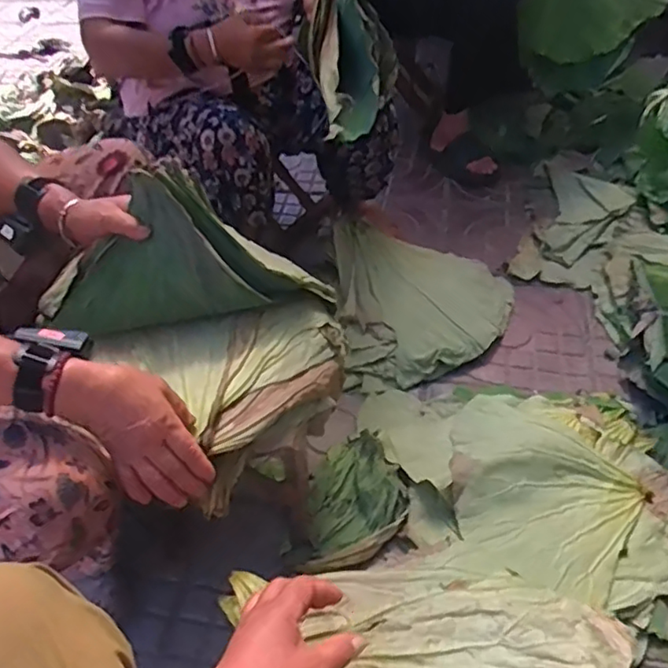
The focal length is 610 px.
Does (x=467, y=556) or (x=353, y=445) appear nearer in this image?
(x=467, y=556)

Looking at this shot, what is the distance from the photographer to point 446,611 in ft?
2.035

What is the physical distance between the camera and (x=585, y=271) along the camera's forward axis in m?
1.403

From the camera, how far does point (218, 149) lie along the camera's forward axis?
1043 millimetres

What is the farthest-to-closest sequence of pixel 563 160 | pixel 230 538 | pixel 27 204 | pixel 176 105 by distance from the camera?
1. pixel 563 160
2. pixel 176 105
3. pixel 230 538
4. pixel 27 204

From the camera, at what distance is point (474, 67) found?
170.0 centimetres

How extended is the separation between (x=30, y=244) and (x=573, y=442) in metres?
0.847

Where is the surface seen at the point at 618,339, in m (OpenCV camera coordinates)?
(0.561, 0.012, 1.221)

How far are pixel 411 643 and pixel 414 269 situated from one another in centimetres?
83.9

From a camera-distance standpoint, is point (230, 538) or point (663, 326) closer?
point (230, 538)

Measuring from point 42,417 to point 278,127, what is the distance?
0.882 metres

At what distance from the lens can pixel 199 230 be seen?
0.713 meters

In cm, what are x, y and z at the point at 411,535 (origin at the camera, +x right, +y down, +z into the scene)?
(11.7, 30.4, 91.5)

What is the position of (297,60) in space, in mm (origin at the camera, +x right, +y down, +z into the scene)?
(-74, -551, 1261)

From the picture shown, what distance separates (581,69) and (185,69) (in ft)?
3.437

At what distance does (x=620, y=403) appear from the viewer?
1.108 metres

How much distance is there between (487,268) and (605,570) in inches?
28.23

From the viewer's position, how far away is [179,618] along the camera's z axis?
876 mm

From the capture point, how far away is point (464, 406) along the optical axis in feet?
3.466

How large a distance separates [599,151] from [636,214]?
0.359 metres

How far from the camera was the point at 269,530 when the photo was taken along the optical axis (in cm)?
93.3

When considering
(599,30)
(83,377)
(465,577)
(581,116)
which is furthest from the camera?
(581,116)

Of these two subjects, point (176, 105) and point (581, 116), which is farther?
point (581, 116)
